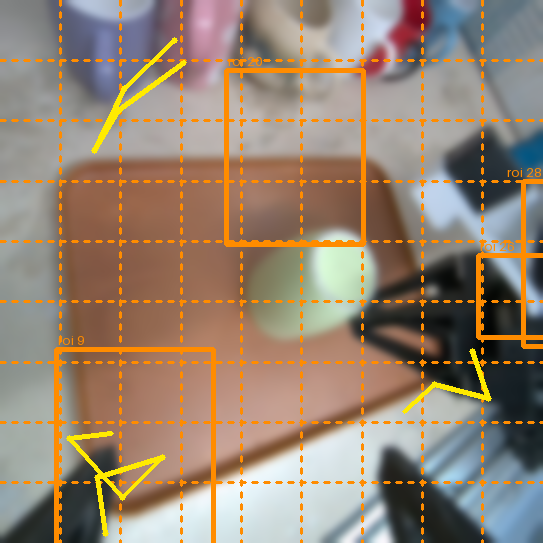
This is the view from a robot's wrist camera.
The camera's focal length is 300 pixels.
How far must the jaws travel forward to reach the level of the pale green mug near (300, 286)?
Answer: 13.0 cm.
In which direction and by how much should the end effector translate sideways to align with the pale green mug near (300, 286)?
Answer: 4.1 cm to the right.
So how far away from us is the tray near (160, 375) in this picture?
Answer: 25.5 cm.
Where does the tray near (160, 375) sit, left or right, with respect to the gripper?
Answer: Left.
